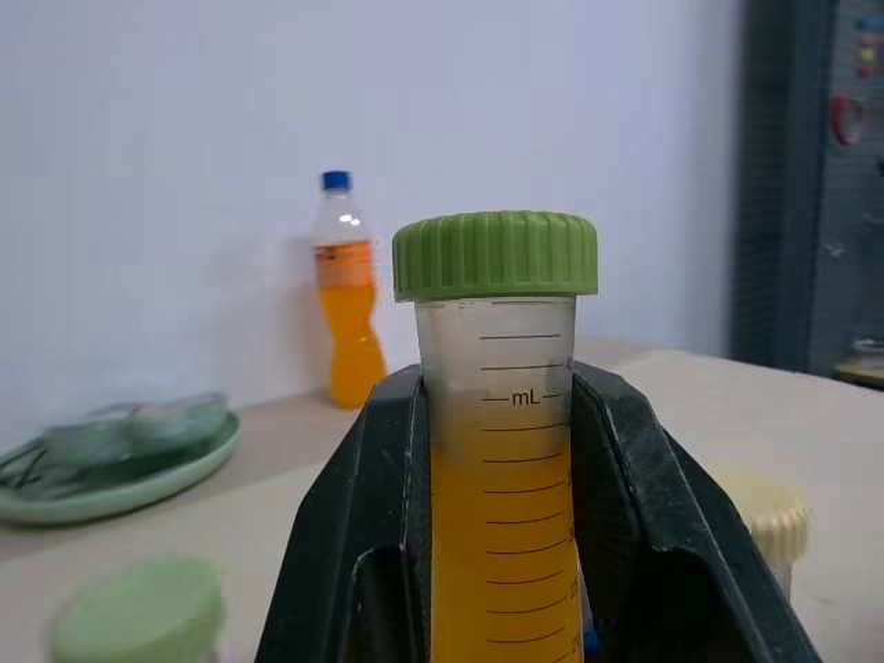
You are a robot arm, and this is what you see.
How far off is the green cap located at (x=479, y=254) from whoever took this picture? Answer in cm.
approx. 7.9 cm

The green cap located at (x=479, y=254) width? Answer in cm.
approx. 1.2 cm

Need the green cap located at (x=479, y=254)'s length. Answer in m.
approx. 0.032 m

